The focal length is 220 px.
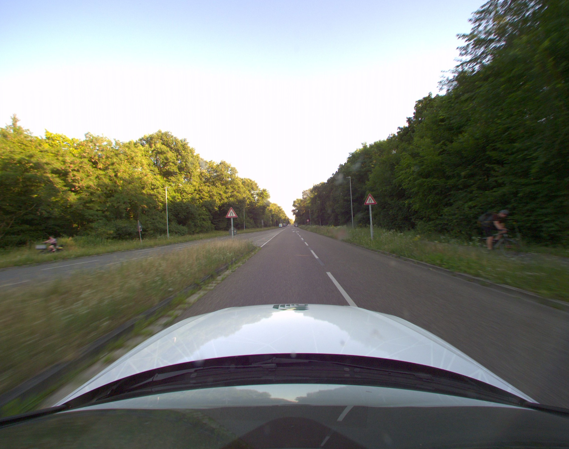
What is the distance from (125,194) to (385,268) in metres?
31.4

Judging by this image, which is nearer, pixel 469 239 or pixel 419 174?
pixel 469 239

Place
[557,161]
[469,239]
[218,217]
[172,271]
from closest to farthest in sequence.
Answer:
[172,271] < [557,161] < [469,239] < [218,217]

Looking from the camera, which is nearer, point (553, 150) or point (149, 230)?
point (553, 150)

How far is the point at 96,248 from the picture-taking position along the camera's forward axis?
64.9ft

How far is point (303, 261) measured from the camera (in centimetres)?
906

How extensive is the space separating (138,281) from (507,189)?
534 inches

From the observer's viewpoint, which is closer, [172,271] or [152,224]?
[172,271]

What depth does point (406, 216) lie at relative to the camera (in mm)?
19377

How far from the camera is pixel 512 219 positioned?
986 centimetres

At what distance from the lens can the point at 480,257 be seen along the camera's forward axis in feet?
22.5

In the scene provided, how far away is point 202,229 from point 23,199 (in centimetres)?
2588

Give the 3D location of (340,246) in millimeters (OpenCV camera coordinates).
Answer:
(3919, 1473, 14955)

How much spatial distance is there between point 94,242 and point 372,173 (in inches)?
1186

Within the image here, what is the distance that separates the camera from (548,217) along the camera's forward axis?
8.17m

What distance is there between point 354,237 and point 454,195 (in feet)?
23.4

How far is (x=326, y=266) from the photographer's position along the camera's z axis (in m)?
7.85

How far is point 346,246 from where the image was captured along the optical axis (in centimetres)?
1470

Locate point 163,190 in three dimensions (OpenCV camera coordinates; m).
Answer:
(-21.76, -6.02, 39.02)

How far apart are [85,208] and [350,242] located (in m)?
33.6

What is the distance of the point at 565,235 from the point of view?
7912 millimetres

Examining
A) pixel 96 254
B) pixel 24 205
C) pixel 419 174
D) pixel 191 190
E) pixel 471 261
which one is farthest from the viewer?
pixel 191 190

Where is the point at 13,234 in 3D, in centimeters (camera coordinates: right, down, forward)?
(-3140, 111, 2550)
